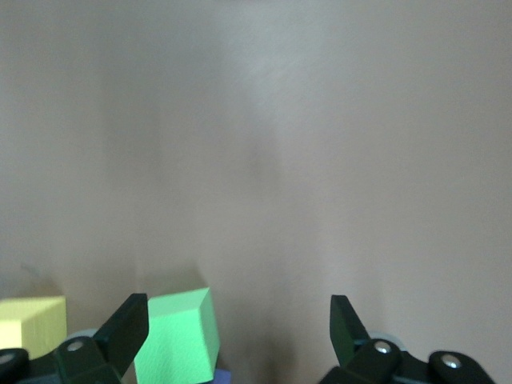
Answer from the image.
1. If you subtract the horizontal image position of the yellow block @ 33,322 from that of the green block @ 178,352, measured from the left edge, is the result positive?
yes
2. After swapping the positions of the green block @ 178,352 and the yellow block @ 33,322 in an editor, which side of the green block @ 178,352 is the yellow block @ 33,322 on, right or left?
right
